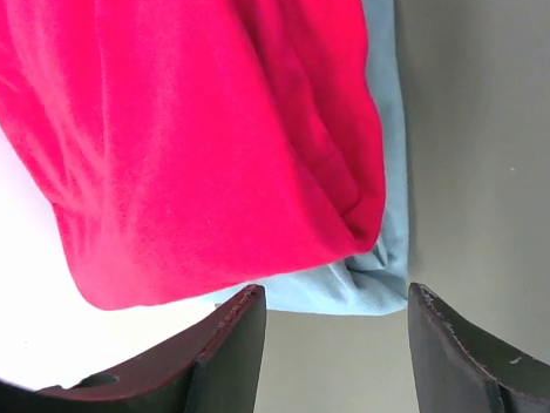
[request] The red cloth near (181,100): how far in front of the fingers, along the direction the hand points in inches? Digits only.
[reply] 2.9
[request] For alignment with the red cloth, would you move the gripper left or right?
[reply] left
